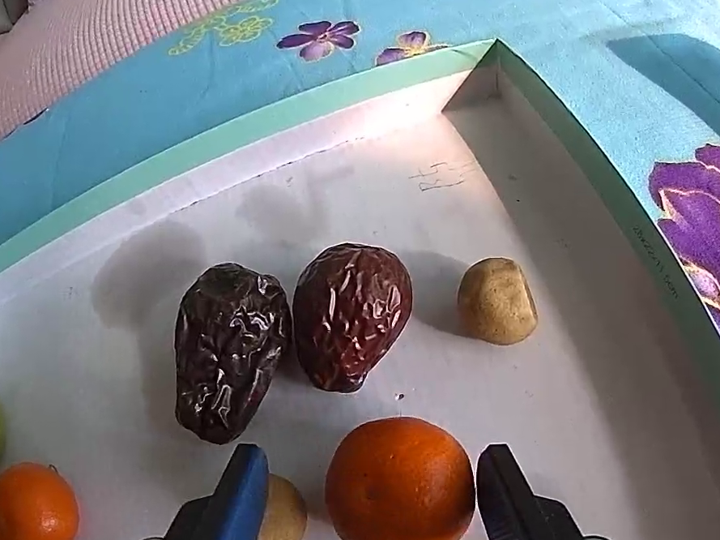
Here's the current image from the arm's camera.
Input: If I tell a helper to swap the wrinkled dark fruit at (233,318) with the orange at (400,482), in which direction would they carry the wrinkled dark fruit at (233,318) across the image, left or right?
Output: Right.
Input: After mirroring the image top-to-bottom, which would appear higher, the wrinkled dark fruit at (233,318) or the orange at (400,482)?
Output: The orange.
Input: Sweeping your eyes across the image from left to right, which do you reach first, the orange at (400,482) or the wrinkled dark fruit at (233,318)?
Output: The wrinkled dark fruit.
